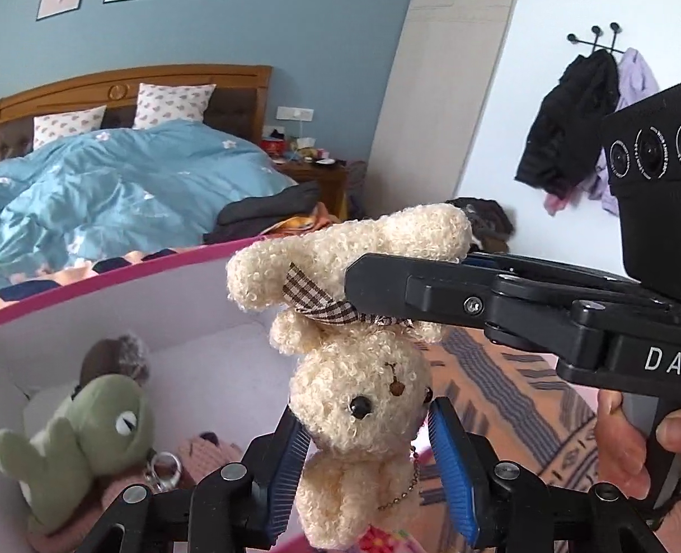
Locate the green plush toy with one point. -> (83,428)
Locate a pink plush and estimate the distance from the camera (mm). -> (206,450), 184 mm
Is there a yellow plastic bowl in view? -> nope
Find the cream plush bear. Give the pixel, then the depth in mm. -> (357,400), 99 mm
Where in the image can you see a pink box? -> (89,283)
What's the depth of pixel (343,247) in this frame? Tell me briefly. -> From the viewpoint of this photo, pixel (343,247) is 110 mm away.
